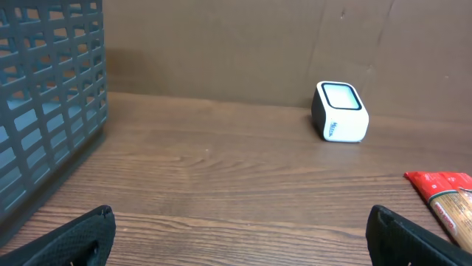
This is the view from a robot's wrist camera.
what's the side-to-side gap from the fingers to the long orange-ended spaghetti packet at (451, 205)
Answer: Right: 28.6 cm
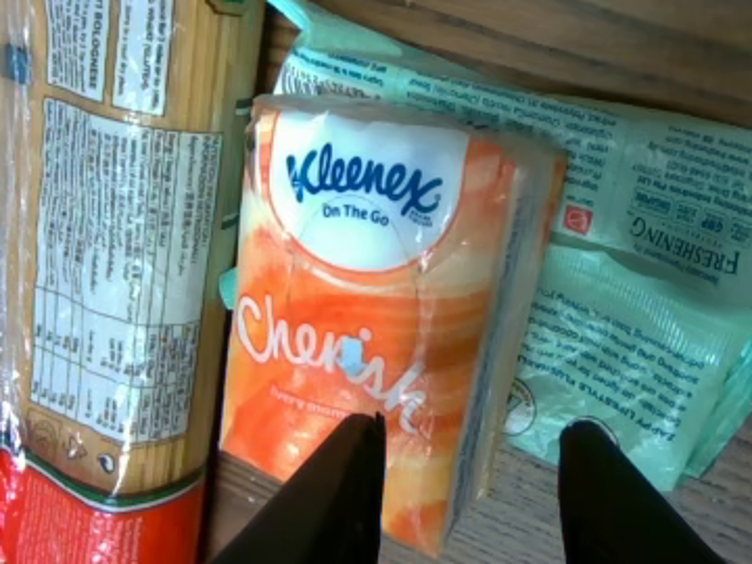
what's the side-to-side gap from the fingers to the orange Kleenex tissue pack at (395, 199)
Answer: Left: 1.3 cm
